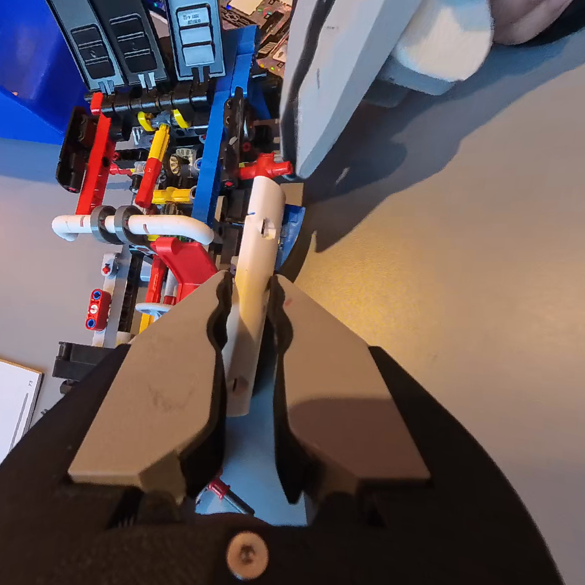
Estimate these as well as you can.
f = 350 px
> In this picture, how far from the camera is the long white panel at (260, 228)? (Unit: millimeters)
144 mm
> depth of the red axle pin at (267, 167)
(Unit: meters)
0.147 m
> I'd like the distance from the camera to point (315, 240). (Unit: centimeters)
19.2 cm
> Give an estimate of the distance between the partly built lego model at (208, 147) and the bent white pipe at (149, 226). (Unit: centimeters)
5.0 cm
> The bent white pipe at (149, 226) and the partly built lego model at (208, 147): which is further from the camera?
The partly built lego model
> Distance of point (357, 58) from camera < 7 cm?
No
